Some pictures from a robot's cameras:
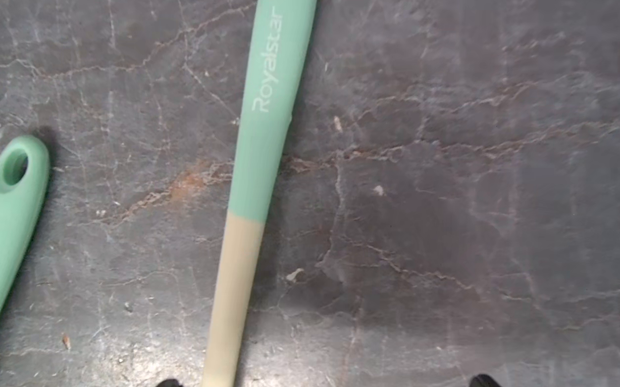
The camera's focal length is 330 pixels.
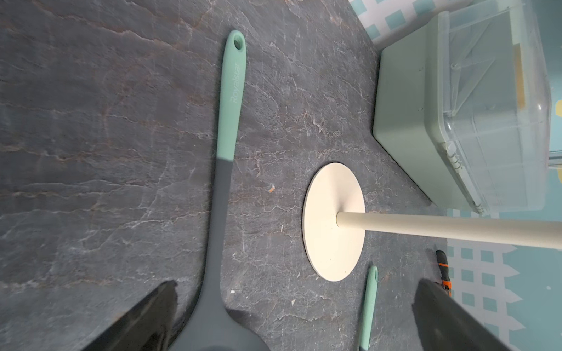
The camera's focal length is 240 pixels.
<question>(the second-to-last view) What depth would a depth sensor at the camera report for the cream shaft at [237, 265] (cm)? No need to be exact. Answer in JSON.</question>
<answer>{"answer_cm": 12}</answer>
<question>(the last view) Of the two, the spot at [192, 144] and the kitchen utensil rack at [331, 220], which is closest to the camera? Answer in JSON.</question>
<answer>{"answer": "spot at [192, 144]"}</answer>
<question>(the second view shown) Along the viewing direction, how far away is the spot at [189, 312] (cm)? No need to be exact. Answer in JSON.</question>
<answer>{"answer_cm": 18}</answer>
